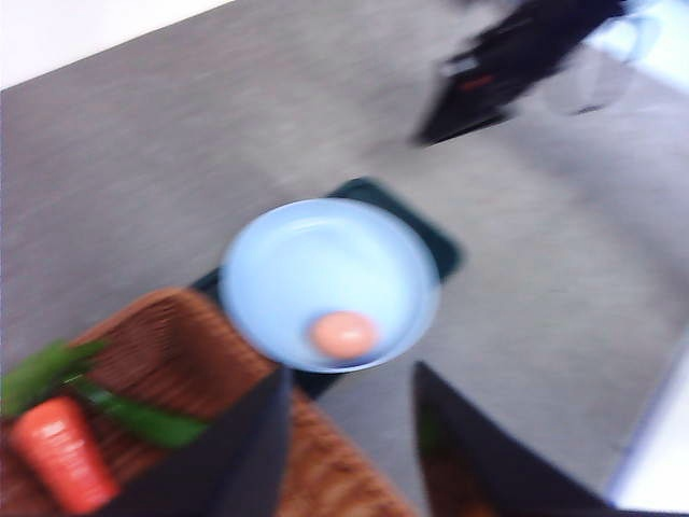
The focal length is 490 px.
### How do the spot at pixel x=327, y=474 and the spot at pixel x=665, y=96 compare, which is closer to the camera?
The spot at pixel x=327, y=474 is nearer the lens.

### The spot at pixel x=357, y=147: how much farther than the spot at pixel x=56, y=236 (inches)?
Approximately 5.2 inches.

### Please determine how far apart the spot at pixel x=665, y=96 and the spot at pixel x=327, y=474 are. Answer in inches.
~31.7 inches

### Q: distance between the spot at pixel x=277, y=262 and the spot at pixel x=48, y=378 (inches)?
Looks like 9.0 inches.

### Estimate the distance from the camera to the spot at pixel x=48, y=378. Answer in inches.
14.0 inches, roughly.

